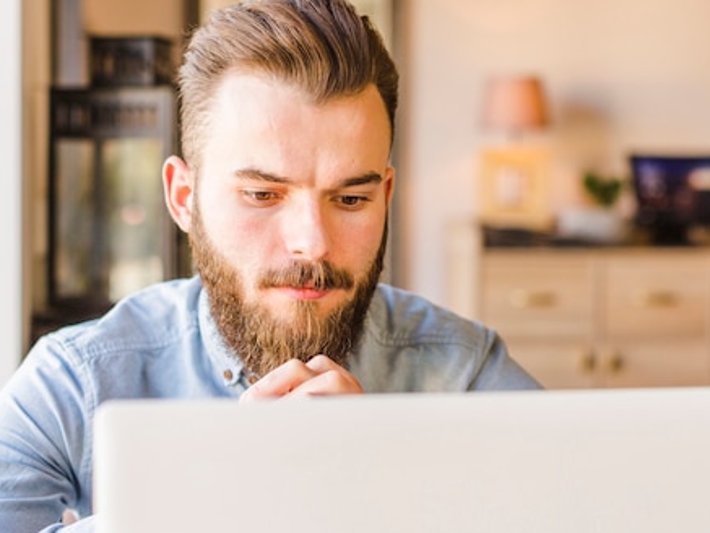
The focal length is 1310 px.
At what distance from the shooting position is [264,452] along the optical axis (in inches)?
28.4

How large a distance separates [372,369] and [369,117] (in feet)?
1.08

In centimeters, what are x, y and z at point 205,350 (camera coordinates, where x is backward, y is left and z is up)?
(-145, 16, -9)

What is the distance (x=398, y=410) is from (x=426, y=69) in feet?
14.3

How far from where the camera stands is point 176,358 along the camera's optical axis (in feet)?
4.76

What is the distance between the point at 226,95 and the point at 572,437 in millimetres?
660

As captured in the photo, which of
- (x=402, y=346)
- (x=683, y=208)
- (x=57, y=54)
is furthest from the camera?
(x=683, y=208)

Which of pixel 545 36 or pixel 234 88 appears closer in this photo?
pixel 234 88

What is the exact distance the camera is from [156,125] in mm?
2965

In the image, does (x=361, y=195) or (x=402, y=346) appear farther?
(x=402, y=346)

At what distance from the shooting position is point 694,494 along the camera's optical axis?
0.76 metres

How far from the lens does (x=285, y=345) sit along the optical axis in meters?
1.27

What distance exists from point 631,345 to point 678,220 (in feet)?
1.89

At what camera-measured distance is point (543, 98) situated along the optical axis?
489cm

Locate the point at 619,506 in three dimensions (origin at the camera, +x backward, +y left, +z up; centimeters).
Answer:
(-75, -15, -14)

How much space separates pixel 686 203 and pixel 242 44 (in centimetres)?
380

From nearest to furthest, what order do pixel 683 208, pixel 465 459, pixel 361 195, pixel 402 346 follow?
pixel 465 459
pixel 361 195
pixel 402 346
pixel 683 208

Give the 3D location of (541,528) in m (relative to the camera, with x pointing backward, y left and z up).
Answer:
(-0.75, -0.11, -0.15)

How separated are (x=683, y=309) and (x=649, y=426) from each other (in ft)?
13.0

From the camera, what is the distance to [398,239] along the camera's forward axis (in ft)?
16.5

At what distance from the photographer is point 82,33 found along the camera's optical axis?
3111 mm

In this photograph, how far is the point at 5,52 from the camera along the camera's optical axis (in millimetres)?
2366

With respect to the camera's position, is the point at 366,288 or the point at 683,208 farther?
the point at 683,208
